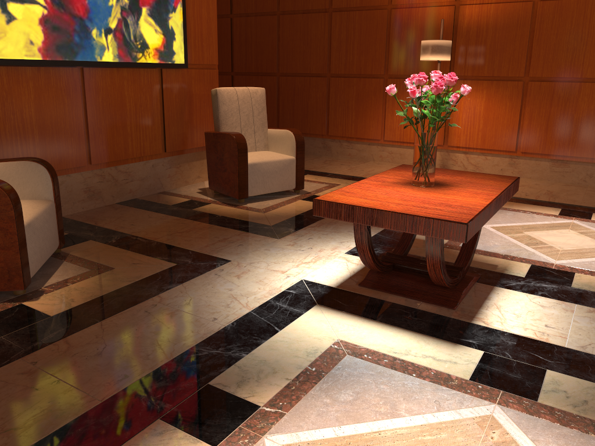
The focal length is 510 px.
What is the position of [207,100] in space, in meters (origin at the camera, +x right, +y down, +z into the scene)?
(-0.89, -1.02, 5.13)

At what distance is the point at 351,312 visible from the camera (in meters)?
2.47

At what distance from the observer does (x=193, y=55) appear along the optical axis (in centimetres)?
488

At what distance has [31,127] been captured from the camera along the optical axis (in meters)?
3.65

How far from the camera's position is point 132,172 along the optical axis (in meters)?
4.52

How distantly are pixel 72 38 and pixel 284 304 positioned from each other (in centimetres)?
260

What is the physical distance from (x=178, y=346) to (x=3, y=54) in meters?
2.44

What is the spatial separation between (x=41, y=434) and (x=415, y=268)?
6.22 feet

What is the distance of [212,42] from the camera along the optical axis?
16.7ft

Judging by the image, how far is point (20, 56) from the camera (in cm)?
345

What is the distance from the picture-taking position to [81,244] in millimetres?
3358

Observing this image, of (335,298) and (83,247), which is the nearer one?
(335,298)

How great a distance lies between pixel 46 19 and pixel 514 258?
138 inches

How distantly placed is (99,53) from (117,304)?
2276 mm

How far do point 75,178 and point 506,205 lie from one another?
3620mm

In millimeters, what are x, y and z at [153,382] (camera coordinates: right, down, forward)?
(-531, 662, 1893)

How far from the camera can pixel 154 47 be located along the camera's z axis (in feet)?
14.4

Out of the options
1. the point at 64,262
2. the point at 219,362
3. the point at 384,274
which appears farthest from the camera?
the point at 64,262

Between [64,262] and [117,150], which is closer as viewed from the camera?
[64,262]

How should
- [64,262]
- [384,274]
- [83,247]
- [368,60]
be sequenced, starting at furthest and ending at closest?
[368,60]
[83,247]
[64,262]
[384,274]

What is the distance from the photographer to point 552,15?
17.2ft

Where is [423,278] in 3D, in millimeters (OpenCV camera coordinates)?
(676, 409, 2768)

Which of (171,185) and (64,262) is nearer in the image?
(64,262)
